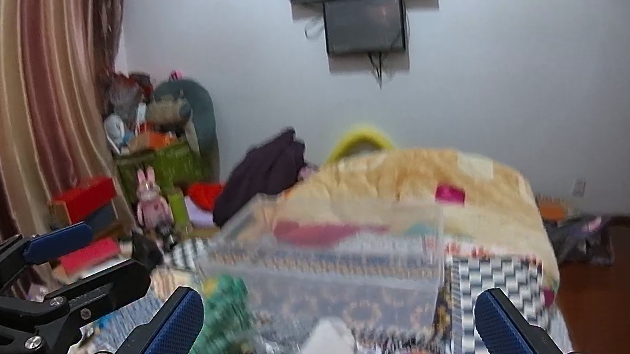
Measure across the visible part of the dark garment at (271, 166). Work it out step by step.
Physical size ~ 36.2 cm
Endpoints: (216, 198), (304, 148)
Size in pixels = sqrt((304 - 216)**2 + (198 - 148)**2) = 101 px
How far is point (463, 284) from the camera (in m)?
0.356
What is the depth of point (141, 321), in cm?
34.3
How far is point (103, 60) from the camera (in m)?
1.614
